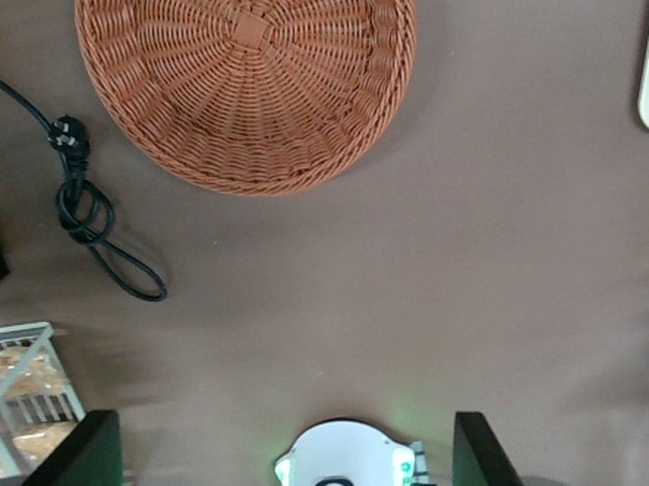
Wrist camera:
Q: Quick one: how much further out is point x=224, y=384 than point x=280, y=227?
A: About 4.2 inches further away.
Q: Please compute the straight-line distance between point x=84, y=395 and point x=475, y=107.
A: Roughly 24.0 inches in a straight line.
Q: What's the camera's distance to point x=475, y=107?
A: Its depth is about 21.8 inches.
